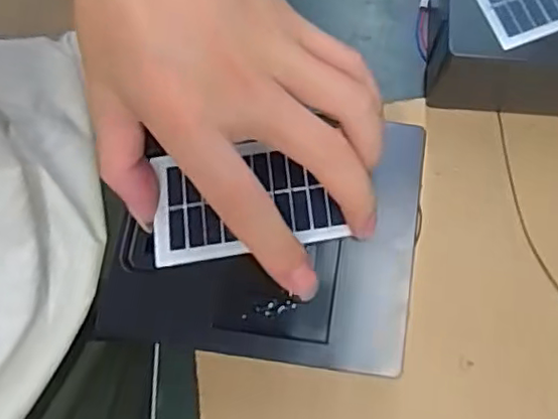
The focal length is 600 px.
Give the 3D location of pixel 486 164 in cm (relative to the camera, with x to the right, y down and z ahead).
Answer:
(12.9, -2.8, 35.8)

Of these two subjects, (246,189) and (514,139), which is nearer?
(246,189)

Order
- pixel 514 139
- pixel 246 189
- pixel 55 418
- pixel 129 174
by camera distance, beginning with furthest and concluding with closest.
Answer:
1. pixel 55 418
2. pixel 514 139
3. pixel 129 174
4. pixel 246 189

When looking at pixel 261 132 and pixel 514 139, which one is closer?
pixel 261 132

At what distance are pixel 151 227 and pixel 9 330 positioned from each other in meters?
0.26

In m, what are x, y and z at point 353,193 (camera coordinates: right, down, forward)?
(0.032, -0.008, 0.251)

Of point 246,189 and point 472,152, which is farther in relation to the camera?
point 472,152

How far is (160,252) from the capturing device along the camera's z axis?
291mm

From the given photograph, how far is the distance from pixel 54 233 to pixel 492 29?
0.38 m

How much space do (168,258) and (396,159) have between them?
0.16 meters

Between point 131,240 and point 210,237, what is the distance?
0.04 metres

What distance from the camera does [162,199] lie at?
0.29 m

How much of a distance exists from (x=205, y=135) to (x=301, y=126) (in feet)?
0.12

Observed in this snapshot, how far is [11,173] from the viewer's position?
44.3 centimetres

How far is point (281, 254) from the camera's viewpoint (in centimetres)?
24.5

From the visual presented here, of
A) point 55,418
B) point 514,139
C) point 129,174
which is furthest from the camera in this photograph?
point 55,418

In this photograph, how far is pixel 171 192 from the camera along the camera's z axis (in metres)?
0.29

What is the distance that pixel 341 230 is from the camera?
28.1 cm

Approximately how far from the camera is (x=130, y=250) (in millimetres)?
294

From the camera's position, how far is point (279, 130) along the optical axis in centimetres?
23.3

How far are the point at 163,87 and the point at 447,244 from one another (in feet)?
0.69

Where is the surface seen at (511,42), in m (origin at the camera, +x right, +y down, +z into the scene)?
(0.119, -0.085, 0.285)

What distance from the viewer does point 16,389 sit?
0.52 metres
